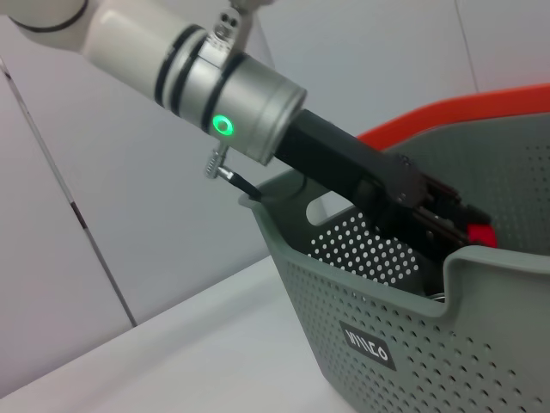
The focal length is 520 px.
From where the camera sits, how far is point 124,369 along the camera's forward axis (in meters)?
0.70

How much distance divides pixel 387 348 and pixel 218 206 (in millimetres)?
586

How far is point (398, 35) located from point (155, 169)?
0.43 meters

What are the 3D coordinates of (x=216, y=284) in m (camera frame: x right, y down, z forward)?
(-0.106, 0.126, 0.861)

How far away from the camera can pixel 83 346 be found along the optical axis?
2.728 ft

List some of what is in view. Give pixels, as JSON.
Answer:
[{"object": "red block", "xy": [481, 233]}]

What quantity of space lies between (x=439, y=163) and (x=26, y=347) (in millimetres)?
661

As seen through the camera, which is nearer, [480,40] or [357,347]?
[357,347]

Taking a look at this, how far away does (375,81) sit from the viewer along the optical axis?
670mm

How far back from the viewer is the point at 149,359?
69.6 centimetres

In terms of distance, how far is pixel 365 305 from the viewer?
0.32 m

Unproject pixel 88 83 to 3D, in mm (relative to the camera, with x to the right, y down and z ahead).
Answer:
(-282, -183, 774)

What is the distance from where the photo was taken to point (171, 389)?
1.982 ft

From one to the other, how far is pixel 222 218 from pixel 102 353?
27.7cm

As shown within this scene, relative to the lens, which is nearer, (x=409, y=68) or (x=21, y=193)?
(x=409, y=68)

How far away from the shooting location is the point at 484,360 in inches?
9.73

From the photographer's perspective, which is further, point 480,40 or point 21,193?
point 21,193

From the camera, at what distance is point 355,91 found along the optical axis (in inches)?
28.12
